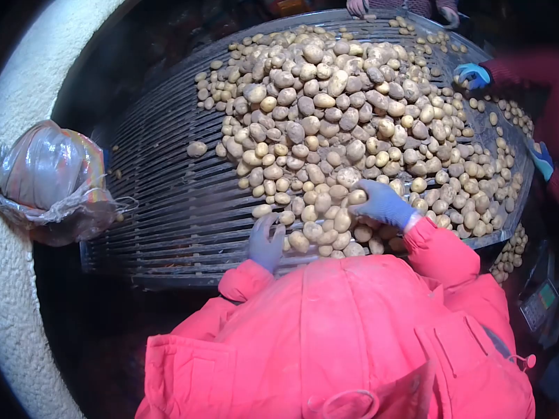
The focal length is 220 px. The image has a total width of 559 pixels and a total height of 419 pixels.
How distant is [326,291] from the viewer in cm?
21.8

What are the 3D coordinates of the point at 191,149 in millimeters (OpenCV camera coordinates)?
(-298, -204, 666)

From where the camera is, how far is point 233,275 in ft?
1.361

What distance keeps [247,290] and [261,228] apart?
14.4cm

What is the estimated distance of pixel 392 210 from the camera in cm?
37.2

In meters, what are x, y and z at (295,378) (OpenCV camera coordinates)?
(0.010, 0.128, 0.126)

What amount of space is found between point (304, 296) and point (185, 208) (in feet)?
1.985

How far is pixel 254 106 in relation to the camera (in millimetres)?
540

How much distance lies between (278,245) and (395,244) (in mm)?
293

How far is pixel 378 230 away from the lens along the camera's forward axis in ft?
1.619

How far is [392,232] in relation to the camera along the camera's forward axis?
480 millimetres

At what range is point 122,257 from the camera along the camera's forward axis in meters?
0.821

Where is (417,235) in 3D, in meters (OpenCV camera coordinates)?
(0.246, 0.045, 0.325)

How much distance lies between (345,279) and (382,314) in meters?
0.079

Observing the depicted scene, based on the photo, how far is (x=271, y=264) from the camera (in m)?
0.438

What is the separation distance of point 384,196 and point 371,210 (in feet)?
0.125

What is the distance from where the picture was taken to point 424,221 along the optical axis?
12.83 inches
